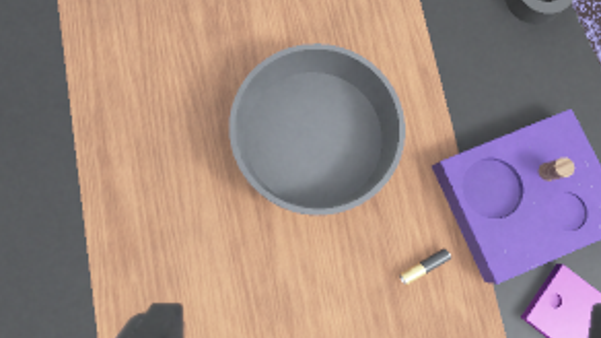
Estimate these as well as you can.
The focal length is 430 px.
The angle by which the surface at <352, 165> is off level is 0 degrees.
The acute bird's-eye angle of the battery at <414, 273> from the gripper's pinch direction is 29 degrees.
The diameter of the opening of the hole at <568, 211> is 1.3 inches.
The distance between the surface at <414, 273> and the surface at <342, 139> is 4.9 inches.
